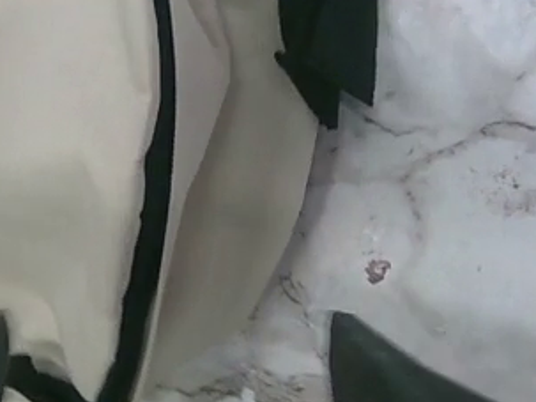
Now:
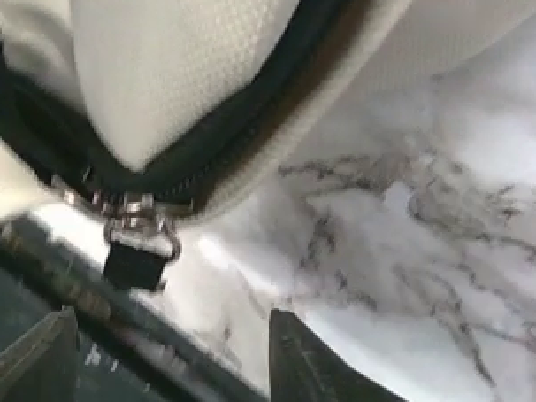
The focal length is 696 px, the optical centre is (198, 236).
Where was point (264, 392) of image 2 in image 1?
out of view
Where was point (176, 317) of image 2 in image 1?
out of view
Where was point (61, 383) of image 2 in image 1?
on the gripper
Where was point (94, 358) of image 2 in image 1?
out of view
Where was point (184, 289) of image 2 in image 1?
out of view
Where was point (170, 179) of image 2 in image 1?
out of view
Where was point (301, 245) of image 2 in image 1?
out of view
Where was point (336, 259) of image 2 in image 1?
out of view
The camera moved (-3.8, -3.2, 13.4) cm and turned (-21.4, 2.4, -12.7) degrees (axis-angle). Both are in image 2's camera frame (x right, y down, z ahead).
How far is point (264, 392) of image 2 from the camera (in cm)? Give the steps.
Same point in image 1: out of view, so can't triangulate
Estimated depth ≈ 19.4 cm
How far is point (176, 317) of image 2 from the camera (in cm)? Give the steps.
Same point in image 1: out of view, so can't triangulate
Estimated depth ≈ 19.9 cm
